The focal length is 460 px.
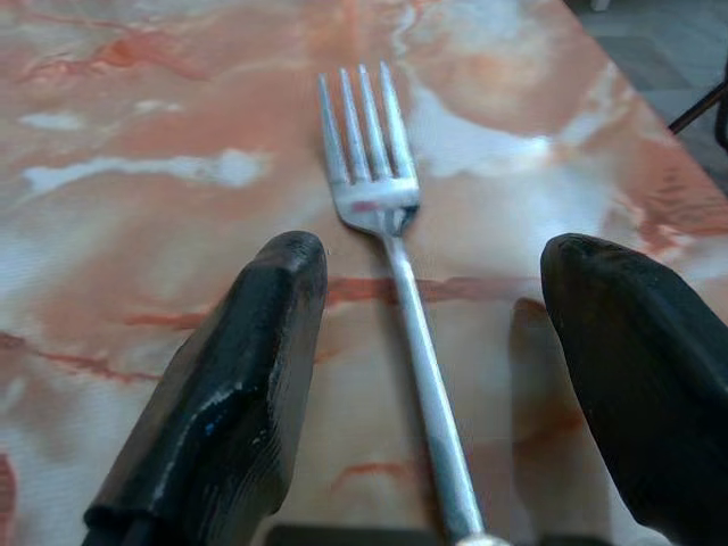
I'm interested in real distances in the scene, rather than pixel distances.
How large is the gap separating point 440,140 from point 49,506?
0.128 metres

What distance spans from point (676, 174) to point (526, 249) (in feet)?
0.188

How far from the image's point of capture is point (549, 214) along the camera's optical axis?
0.396 ft

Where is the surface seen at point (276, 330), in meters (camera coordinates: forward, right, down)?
(0.066, -0.012, 0.009)

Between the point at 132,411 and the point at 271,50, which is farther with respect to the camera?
the point at 271,50

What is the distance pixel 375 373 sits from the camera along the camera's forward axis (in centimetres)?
9.8

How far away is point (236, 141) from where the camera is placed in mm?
142

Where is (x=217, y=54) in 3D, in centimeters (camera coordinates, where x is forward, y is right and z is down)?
(18.1, -5.7, -8.5)

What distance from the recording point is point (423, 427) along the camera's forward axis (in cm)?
9.3

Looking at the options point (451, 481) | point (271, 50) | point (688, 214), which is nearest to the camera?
point (451, 481)

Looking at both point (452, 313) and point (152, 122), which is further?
point (152, 122)

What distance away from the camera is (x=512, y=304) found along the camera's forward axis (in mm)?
100

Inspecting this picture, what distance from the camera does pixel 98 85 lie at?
16.9 centimetres

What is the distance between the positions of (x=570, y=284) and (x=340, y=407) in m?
0.052

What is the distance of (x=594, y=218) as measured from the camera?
121 mm

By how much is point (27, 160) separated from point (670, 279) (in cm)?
17.0

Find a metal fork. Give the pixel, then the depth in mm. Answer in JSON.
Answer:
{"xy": [381, 228], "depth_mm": 114}

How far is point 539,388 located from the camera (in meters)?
0.088
